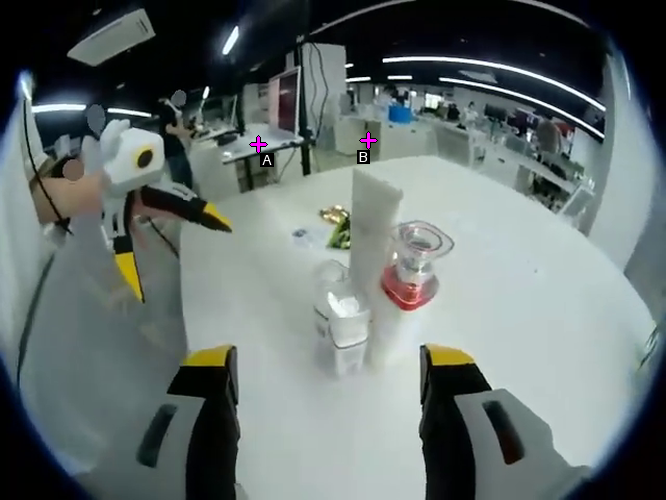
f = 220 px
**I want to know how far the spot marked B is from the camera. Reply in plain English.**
Seen from the camera, the spot marked B lies at a depth of 326.7 centimetres.

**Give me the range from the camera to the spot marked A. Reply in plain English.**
The distance from the camera to the spot marked A is 65.8 centimetres.

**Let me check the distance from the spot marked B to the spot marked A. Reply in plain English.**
The direct distance between the spot marked B and the spot marked A works out to 311.7 centimetres.

